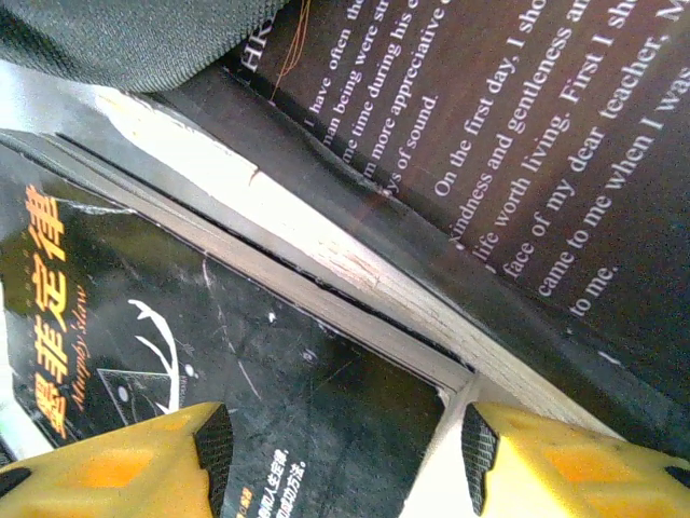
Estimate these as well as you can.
Q1. Work out how far the surface at [49, 176] is from the camera's viewpoint. Report lengths in m. Just the number.
A1. 0.155

Q2. What's the distance between the surface at [49, 176] and the surface at [555, 362] (m)? Just the number.
A2. 0.175

Q3. I'm trying to tell which is farther from the camera, the surface at [182, 212] or the surface at [656, 454].
A3. surface at [182, 212]

Q4. Depth estimate for the surface at [95, 417], please. Report lengths in m. Just the number.
A4. 0.170

Q5. Does the surface at [554, 116] lie beyond 0.1 m of the camera?
A5. No.

Q6. Say the depth of the surface at [461, 185]. Report lengths in m. Just the number.
A6. 0.080

